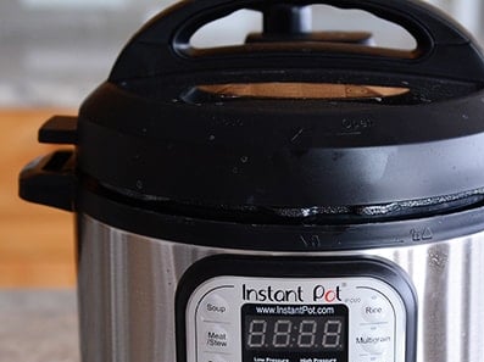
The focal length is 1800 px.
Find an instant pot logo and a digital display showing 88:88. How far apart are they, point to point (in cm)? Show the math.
Instant pot logo: pixel (291, 294), depth ≈ 96.1 cm
Digital display showing 88:88: pixel (295, 333), depth ≈ 97.0 cm
Difference in the image plane ≈ 2.1 cm
Depth difference = 97.0 - 96.1 = 0.9 cm
Straight-line distance = √(difference in the image plane² + depth difference²) = √(2.1² + 0.9²) = 2.3 cm
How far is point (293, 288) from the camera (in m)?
0.959
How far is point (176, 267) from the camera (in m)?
0.978
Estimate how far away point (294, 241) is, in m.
0.953
